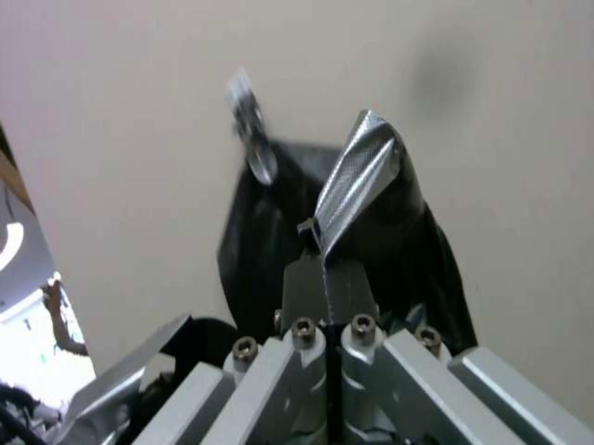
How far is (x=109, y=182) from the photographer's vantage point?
64.5cm

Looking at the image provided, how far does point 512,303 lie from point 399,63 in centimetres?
29.9

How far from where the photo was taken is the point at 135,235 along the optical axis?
24.66 inches

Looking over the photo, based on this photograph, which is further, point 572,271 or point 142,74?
point 142,74

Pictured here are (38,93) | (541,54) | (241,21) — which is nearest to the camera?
(541,54)

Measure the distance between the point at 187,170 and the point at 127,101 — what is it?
18.4 centimetres

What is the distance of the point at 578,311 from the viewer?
15.46 inches

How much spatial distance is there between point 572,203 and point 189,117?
595 mm

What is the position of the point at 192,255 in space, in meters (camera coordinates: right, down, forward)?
(-0.202, 0.044, 0.583)

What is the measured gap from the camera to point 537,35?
381 millimetres

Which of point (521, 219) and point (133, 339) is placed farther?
point (133, 339)

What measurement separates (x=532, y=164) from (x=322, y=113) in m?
0.292

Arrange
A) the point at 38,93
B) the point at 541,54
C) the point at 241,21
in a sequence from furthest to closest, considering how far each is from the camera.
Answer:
1. the point at 38,93
2. the point at 241,21
3. the point at 541,54

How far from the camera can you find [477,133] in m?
0.411

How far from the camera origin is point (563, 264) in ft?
1.290

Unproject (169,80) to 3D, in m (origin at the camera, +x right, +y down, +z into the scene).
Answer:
(-0.242, -0.206, 0.571)

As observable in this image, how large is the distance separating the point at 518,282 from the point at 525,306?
2.7 centimetres

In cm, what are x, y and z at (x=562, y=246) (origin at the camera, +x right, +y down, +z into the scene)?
(34.8, 2.1, 39.2)

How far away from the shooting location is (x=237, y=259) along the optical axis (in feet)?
1.686

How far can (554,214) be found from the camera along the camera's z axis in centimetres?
39.2

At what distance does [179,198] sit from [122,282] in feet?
0.689

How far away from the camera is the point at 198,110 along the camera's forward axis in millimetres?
552

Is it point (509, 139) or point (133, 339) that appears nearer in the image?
point (509, 139)
